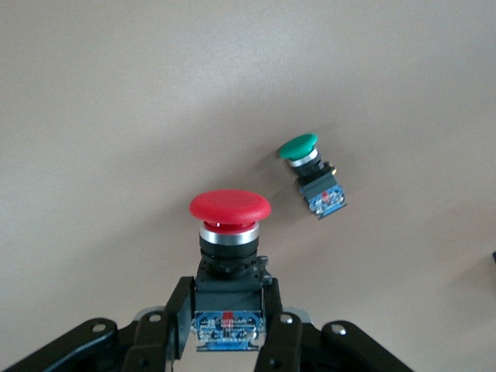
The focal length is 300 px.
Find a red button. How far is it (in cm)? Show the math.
Location: (228, 211)
Endpoints: (189, 208), (268, 214)
Apparent span = √((268 - 189)² + (214 - 208)²) = 79 px
Actual span ≈ 3.8 cm
Distance = focal length · actual span / apparent span = 300 · 3.8 / 79 = 14.4 cm
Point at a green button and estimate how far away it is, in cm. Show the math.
Location: (298, 147)
Endpoints: (280, 157), (317, 138)
Apparent span = √((317 - 280)² + (157 - 138)²) = 42 px
Actual span ≈ 3.8 cm
Distance = focal length · actual span / apparent span = 300 · 3.8 / 42 = 27.1 cm
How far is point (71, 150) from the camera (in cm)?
29.9
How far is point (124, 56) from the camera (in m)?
0.276
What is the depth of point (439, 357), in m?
0.389
